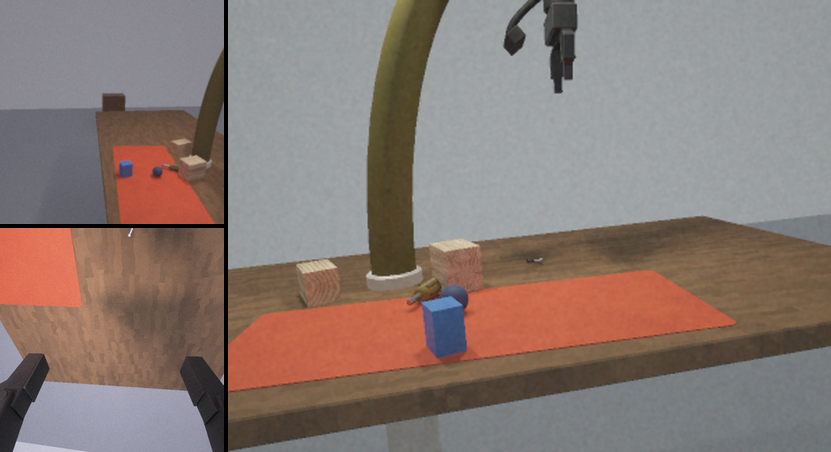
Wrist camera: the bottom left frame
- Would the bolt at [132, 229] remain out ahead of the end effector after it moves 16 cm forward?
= Yes.
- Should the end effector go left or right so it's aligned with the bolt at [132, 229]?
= right
